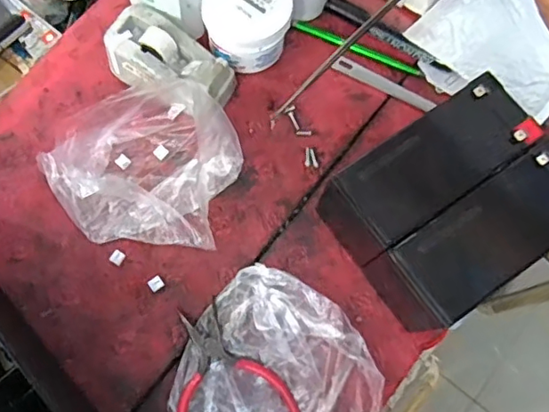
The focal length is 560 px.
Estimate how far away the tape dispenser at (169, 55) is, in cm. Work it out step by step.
Endpoints: (115, 20), (225, 105)
True span ~ 12.6 cm
Span in the image = sqrt((225 - 115)**2 + (105 - 20)**2) = 139 px
Depth = focal length * true span / span in the image = 560 * 12.6 / 139 = 50.8 cm
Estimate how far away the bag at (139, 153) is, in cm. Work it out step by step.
Endpoints: (37, 158), (243, 158)
True span ~ 17.7 cm
Span in the image = 243 - 37 = 206 px
Depth = focal length * true span / span in the image = 560 * 17.7 / 206 = 48.1 cm
